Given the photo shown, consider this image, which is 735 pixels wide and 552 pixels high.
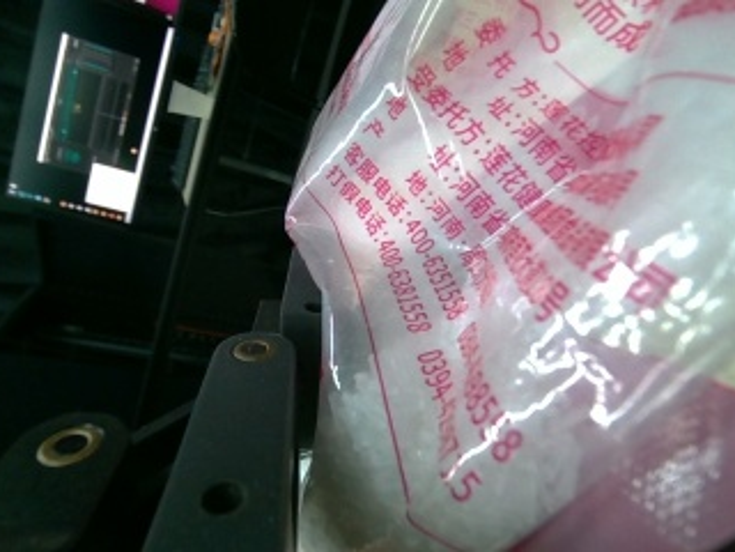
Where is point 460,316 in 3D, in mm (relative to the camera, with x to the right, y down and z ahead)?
(14, 6, 79)

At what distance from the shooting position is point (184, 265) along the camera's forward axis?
108.2 cm

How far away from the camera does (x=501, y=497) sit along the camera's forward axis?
63 mm

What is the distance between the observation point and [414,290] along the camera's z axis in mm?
85

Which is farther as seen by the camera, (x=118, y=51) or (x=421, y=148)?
(x=118, y=51)

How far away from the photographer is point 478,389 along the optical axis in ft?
0.230

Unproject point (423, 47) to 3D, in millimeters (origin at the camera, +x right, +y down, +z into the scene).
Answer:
(10, -41, 91)

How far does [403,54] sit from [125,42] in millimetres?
1801

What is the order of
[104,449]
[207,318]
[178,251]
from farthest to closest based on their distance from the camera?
[207,318] > [178,251] > [104,449]

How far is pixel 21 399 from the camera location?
4.512 feet

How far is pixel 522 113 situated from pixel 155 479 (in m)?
0.078

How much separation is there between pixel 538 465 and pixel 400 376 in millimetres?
25

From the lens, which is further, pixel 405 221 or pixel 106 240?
pixel 106 240

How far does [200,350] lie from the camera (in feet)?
6.345

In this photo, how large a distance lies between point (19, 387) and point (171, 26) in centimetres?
119.9

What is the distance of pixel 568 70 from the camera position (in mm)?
81

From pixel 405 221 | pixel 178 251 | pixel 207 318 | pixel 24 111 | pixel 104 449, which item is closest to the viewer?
pixel 104 449

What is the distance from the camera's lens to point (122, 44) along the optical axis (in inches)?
61.12

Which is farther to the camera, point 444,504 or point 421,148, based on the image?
point 421,148

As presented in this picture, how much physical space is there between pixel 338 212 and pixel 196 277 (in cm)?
159.8

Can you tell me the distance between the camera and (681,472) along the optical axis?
0.054 metres

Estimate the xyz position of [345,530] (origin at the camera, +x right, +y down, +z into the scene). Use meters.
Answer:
(-0.004, 0.041, 0.080)

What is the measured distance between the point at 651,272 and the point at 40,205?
191.1cm
